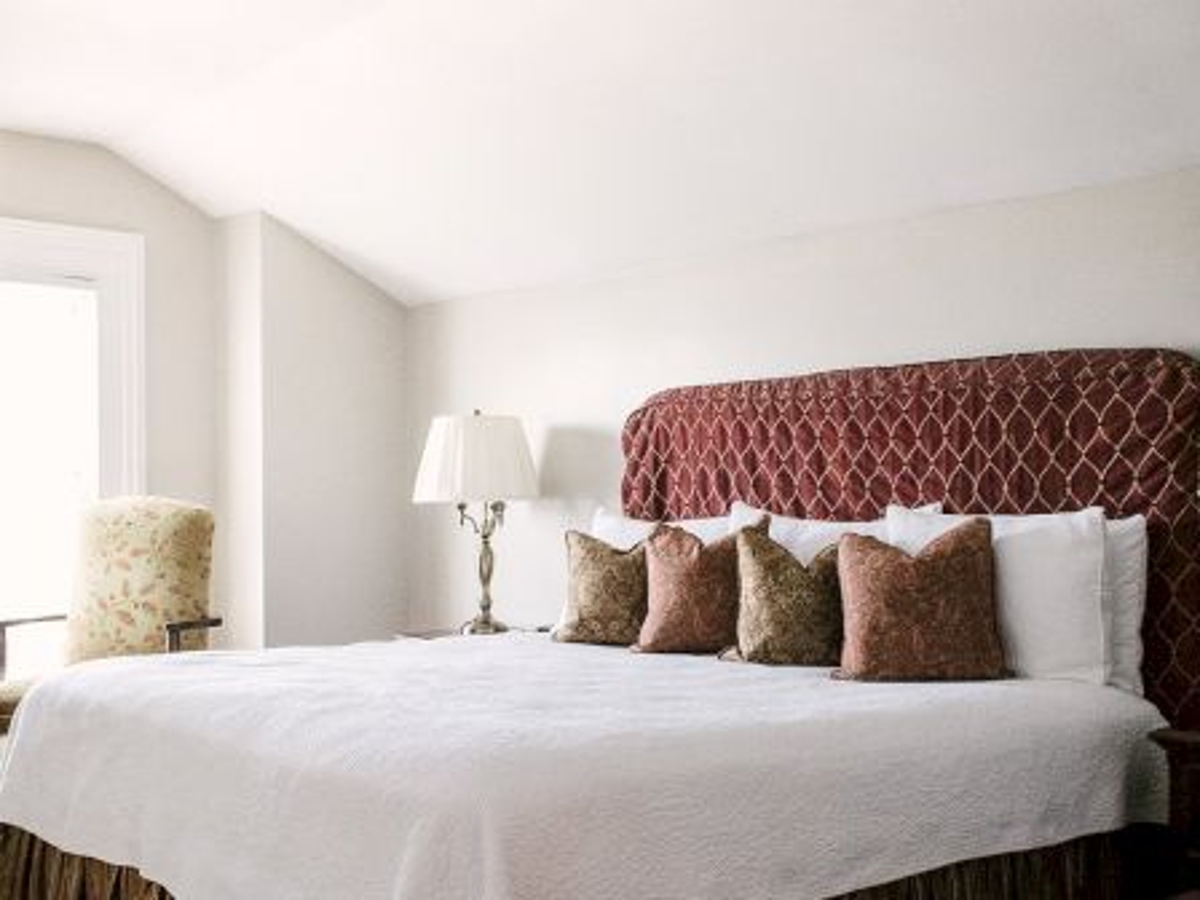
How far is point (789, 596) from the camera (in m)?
3.78
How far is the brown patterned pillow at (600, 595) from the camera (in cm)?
437.5
